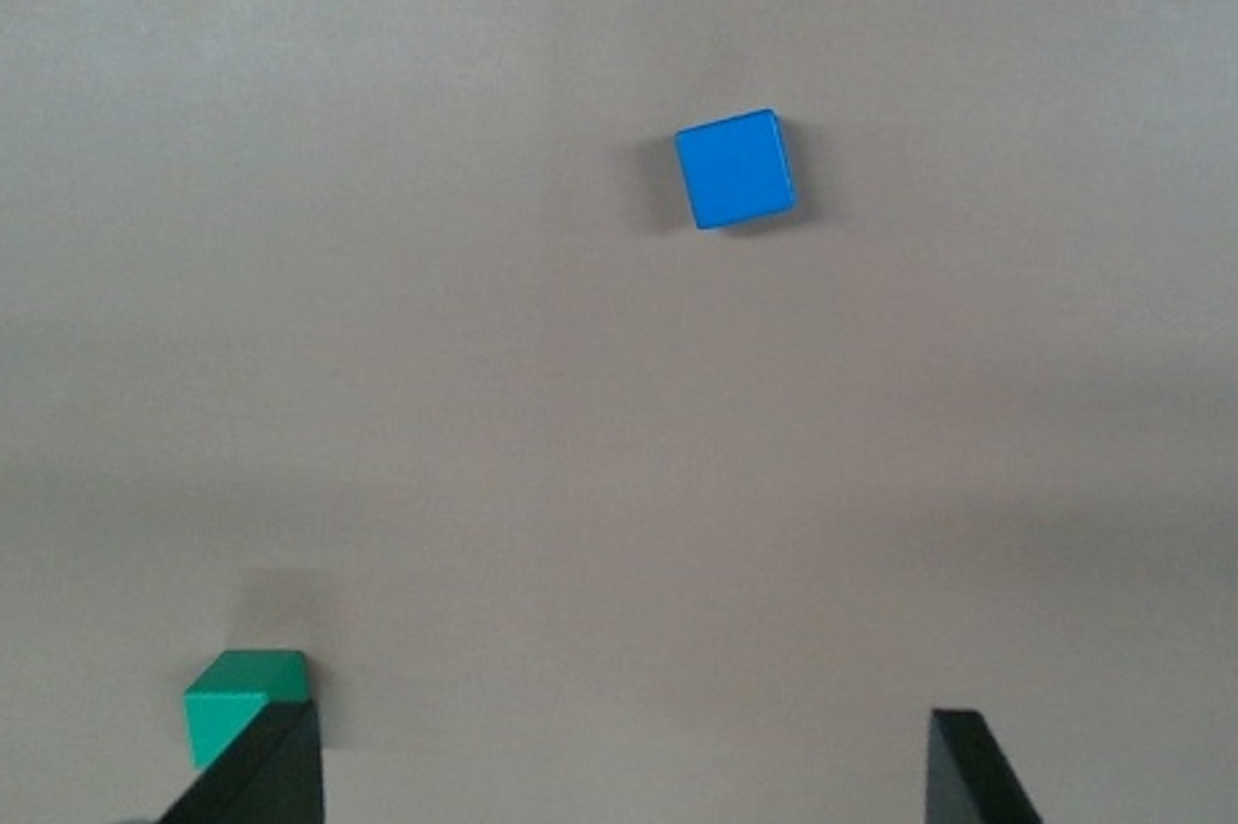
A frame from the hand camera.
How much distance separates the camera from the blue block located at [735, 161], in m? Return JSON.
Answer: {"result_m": 0.50}
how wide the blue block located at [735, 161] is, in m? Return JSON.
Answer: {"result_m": 0.05}
